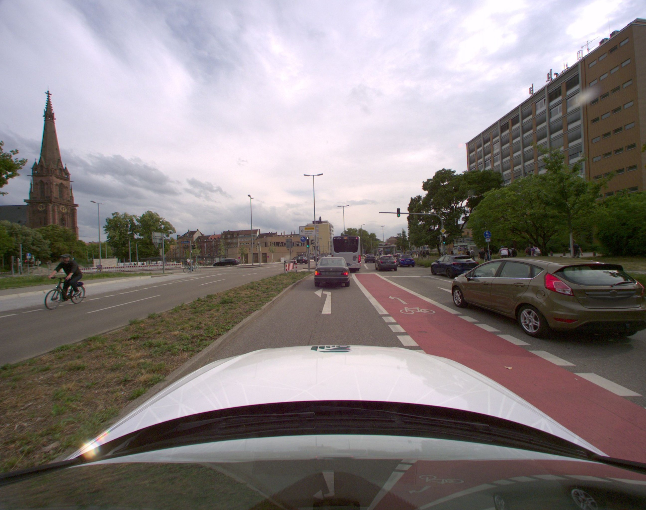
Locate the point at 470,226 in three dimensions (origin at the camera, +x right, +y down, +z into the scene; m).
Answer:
(13.84, -2.58, 23.46)

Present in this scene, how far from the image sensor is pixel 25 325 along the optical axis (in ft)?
19.8

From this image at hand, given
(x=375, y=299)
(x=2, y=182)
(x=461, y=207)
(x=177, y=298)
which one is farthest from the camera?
(x=461, y=207)

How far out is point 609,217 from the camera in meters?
16.8

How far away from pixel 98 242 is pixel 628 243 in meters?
71.5

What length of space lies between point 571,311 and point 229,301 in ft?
24.9

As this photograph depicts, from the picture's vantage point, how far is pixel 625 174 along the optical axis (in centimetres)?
4201

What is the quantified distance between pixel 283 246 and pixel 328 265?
210 feet

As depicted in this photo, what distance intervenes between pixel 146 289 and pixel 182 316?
9.74m

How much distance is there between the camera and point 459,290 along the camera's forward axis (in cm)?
683

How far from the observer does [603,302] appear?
3680 millimetres

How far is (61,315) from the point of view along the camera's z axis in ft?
23.3

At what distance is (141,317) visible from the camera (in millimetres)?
5966

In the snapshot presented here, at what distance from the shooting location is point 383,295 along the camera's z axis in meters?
8.82

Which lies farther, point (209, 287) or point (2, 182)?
point (2, 182)

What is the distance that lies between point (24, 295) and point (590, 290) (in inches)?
813

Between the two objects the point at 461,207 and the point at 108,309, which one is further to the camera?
the point at 461,207

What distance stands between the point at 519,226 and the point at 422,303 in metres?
20.0

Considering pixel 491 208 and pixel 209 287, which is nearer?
pixel 209 287

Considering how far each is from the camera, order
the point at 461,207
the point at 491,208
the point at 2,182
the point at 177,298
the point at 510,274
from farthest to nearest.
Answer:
the point at 461,207
the point at 491,208
the point at 2,182
the point at 177,298
the point at 510,274

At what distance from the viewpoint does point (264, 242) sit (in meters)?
73.2

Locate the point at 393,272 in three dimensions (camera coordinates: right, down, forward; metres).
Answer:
(5.45, 1.55, 19.91)

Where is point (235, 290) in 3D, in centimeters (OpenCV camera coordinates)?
(-365, 143, 954)
